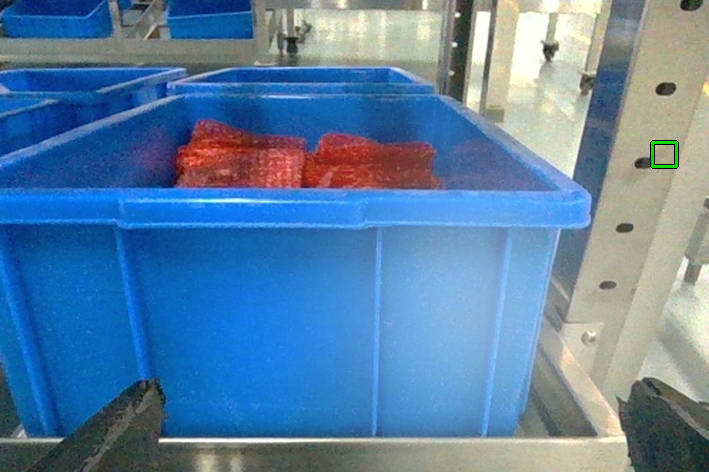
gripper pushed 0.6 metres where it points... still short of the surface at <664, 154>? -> no
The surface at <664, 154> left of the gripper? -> no
